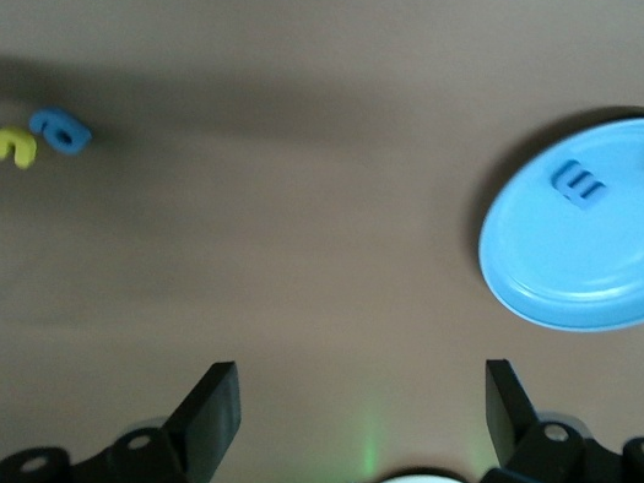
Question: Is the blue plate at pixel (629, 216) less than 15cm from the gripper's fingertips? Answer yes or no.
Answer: No.

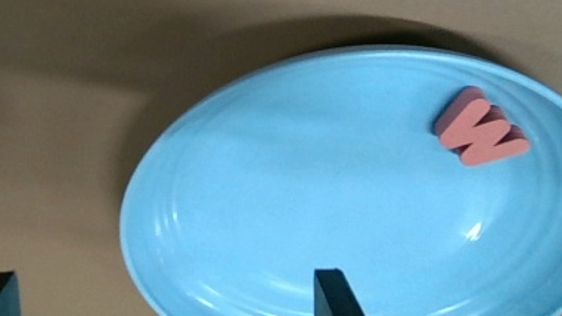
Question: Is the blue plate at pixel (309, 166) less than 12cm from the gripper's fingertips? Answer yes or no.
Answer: Yes.

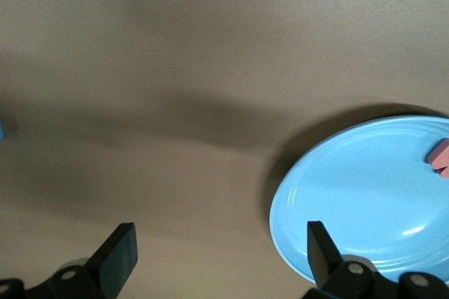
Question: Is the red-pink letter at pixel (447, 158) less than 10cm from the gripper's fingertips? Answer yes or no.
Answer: No.

